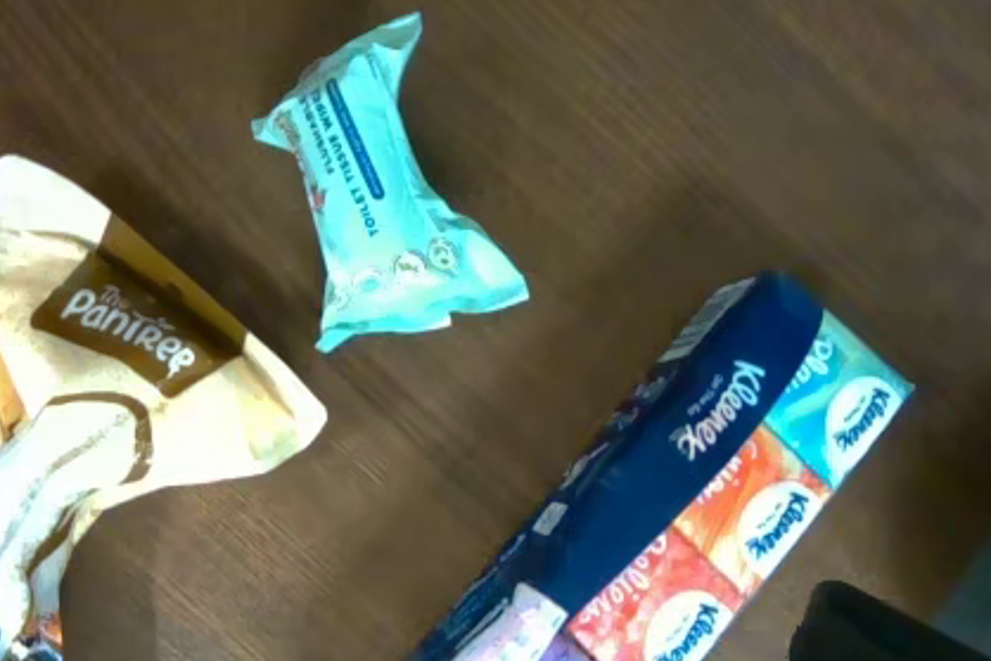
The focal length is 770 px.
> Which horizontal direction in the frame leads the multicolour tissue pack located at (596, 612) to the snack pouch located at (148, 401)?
Left.
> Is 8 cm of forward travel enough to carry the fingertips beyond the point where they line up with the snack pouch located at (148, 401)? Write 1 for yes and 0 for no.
0
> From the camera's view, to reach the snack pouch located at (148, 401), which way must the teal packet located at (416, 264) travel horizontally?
Left.
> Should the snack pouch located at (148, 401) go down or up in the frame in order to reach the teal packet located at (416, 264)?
Up.
